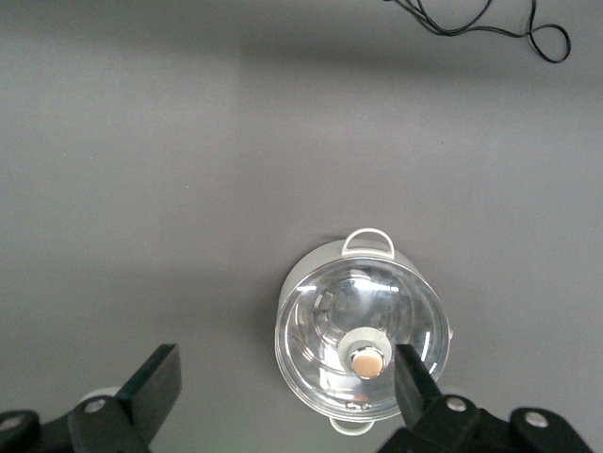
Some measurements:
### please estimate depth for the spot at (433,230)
61.0 centimeters

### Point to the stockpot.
(363,330)

